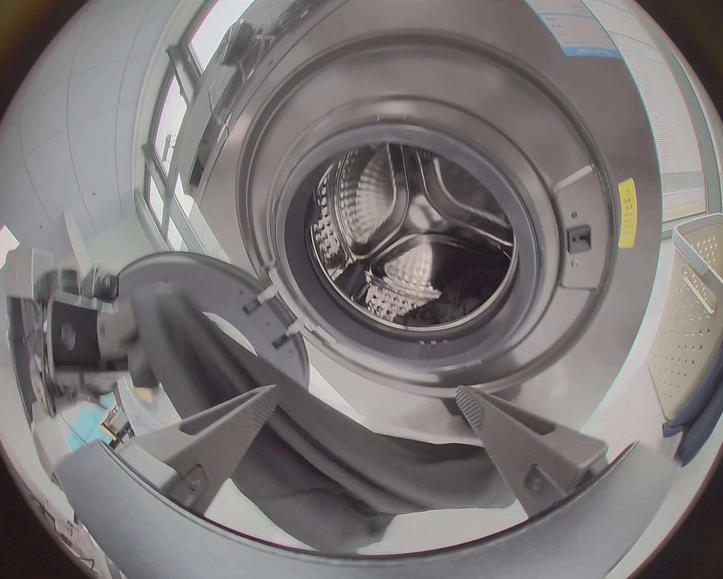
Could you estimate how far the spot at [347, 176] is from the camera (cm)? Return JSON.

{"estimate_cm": 45.9}

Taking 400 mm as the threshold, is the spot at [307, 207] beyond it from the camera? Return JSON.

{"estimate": false}

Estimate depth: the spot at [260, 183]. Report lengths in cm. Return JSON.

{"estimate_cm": 21.0}

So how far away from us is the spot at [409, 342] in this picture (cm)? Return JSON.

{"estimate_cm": 32.6}

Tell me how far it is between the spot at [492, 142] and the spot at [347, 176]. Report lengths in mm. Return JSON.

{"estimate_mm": 424}

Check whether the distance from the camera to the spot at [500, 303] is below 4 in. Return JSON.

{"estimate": false}

